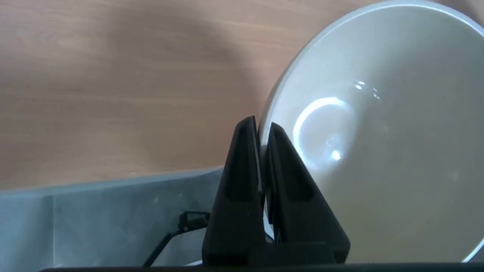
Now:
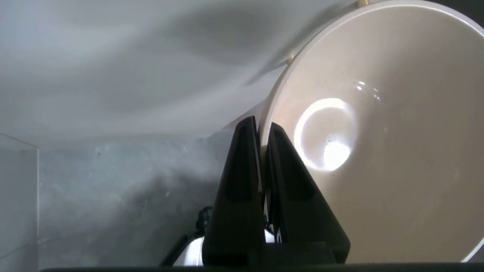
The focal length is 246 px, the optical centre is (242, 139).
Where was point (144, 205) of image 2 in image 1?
[138, 211]
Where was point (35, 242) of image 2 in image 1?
[51, 242]
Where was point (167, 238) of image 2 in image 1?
[157, 238]
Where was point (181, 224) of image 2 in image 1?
[169, 226]
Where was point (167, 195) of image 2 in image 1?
[156, 202]
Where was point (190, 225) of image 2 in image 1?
[176, 227]
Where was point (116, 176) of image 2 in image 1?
[114, 187]
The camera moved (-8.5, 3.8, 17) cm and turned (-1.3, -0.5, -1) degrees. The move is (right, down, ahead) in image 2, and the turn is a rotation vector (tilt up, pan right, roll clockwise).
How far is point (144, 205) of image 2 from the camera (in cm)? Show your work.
Same point in image 1: (138, 211)
Lens distortion: small
Corrected for the turn = (138, 211) rotated by (1.3, 0.5, 1) degrees = (140, 203)
Parallax in x = 140 - 144 = -4 px, too small to triangulate
Depth ≈ 72.4 cm
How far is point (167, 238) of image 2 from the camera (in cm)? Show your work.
Same point in image 1: (157, 238)
Lens distortion: small
Corrected for the turn = (157, 238) rotated by (1.3, 0.5, 1) degrees = (158, 230)
Parallax in x = 158 - 167 = -9 px, too small to triangulate
Depth ≈ 73.9 cm
